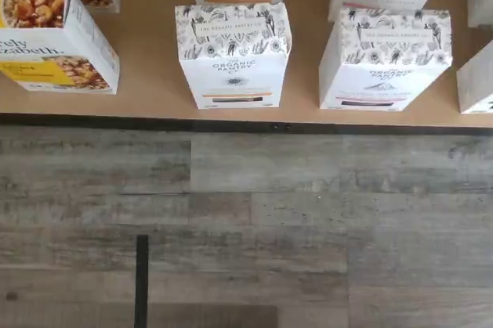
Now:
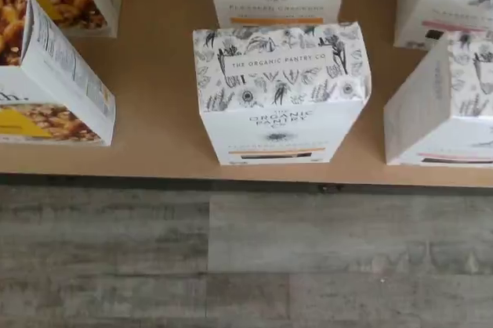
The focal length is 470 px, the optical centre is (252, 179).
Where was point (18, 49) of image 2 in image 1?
[61, 17]
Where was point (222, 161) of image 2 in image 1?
[200, 106]
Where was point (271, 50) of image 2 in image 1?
[226, 19]
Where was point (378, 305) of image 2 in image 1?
[315, 215]
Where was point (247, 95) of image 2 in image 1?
[210, 49]
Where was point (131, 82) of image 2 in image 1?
[131, 46]
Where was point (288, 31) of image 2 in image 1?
[237, 7]
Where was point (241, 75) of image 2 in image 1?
[207, 36]
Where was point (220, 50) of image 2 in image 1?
[193, 19]
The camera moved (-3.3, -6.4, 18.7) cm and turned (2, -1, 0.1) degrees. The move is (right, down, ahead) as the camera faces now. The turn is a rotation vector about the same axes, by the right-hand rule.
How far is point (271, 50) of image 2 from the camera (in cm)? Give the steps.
Same point in image 1: (226, 19)
Lens distortion: small
With the camera's turn undone = (226, 19) rotated by (-2, 1, -0.1) degrees = (234, 37)
Shift in x = 234 − 271 = -37 px
Pixels from centre = 234 − 252 = -18 px
Depth = (focal length × move right − pixels from centre × move ahead) / shift = (470 × (-3.3) − (-18) × 18.7) / (-37) = (-1551 − (-336.6)) / (-37) = -1214.4 / (-37) = 32.8 cm
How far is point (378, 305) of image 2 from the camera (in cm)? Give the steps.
Same point in image 1: (315, 215)
Lens distortion: small
With the camera's turn undone = (315, 215) rotated by (-2, 1, -0.1) degrees = (324, 232)
Shift in y = 232 − 305 = -73 px
Pixels from centre = 232 − 179 = 53 px
Depth = (focal length × move down − pixels from centre × move ahead) / shift = (470 × (-6.4) − 53 × 18.7) / (-73) = (-3008 − 991.1) / (-73) = -3999.1 / (-73) = 54.8 cm
